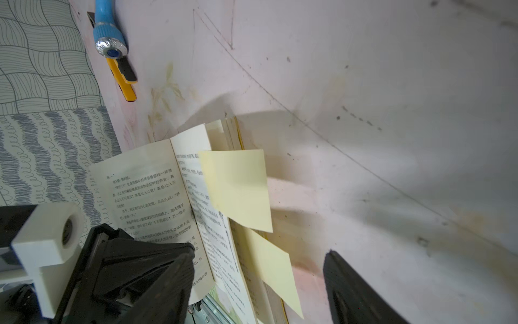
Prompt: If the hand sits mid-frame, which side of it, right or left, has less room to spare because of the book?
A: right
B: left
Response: B: left

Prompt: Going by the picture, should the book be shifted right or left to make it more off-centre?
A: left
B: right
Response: A: left

